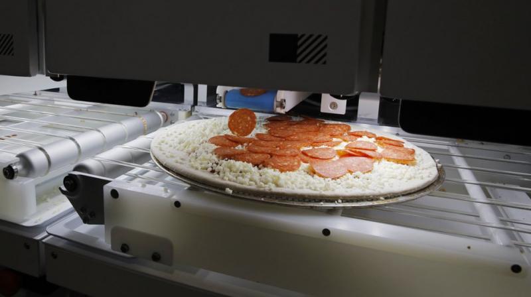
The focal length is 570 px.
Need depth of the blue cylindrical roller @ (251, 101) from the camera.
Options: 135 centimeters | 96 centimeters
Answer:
96 centimeters
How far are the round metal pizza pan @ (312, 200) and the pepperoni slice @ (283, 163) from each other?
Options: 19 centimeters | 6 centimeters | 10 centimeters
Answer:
10 centimeters
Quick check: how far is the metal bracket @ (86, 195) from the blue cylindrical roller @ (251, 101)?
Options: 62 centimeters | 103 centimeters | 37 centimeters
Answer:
37 centimeters
